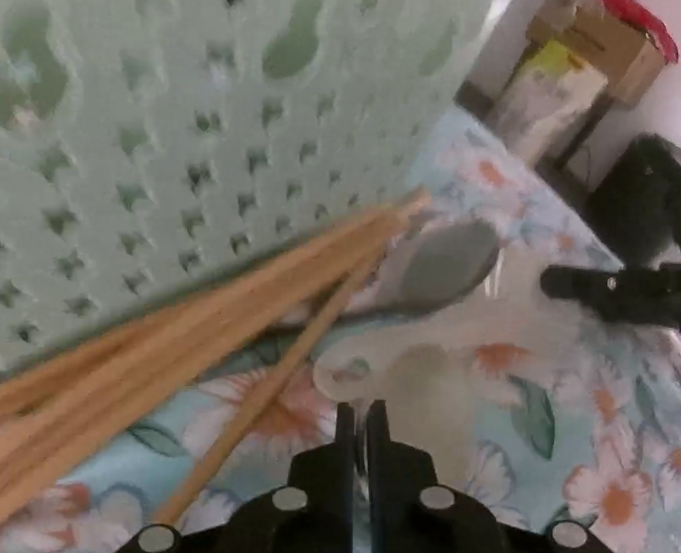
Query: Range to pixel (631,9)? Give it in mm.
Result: Pixel (631,9) is at a depth of 1037 millimeters.
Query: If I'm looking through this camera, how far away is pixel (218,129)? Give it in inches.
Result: Looking through the camera, pixel (218,129) is about 3.8 inches away.
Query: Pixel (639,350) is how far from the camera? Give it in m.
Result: Relative to the camera, pixel (639,350) sits at a depth of 0.221 meters.
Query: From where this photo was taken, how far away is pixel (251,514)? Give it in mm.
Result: The estimated depth of pixel (251,514) from the camera is 70 millimeters.
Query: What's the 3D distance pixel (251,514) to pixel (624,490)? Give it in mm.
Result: Measured in 3D, the distance from pixel (251,514) to pixel (624,490) is 181 millimeters.
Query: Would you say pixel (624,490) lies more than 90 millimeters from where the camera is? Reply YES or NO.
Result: YES
